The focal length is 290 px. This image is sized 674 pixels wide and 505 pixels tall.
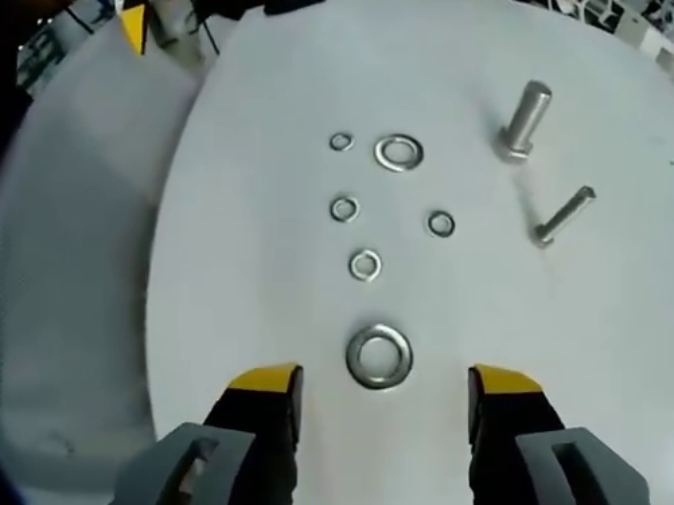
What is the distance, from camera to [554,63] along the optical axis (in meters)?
0.231

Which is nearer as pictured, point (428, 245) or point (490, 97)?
point (428, 245)

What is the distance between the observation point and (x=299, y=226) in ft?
0.581

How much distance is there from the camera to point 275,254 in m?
0.172

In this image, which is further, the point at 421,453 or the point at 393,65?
the point at 393,65

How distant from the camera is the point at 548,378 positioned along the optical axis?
120 millimetres

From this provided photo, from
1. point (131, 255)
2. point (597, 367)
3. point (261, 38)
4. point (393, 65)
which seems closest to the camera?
point (597, 367)

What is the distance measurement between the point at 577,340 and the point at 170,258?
0.913 feet

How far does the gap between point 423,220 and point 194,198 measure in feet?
0.550

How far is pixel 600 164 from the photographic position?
166 millimetres

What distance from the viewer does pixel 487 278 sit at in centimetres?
14.8

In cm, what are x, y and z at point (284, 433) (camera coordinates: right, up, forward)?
(-1.7, -5.5, 7.3)

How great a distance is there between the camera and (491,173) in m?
0.175

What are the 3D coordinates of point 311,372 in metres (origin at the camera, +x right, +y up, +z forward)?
(-0.015, -0.064, 0.143)

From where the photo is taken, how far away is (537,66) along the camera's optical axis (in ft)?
0.746

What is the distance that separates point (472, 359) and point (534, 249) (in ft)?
0.268

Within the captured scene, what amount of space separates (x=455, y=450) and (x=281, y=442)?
3.99 inches

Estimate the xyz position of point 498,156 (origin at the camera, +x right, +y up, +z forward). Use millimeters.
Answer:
(118, 72, 179)

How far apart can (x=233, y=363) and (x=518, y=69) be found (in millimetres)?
385

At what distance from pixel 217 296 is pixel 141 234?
0.347 ft

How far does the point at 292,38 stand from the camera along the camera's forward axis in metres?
0.286

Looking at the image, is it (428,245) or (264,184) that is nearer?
(428,245)

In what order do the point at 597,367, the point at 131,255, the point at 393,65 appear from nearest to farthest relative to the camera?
the point at 597,367 < the point at 131,255 < the point at 393,65
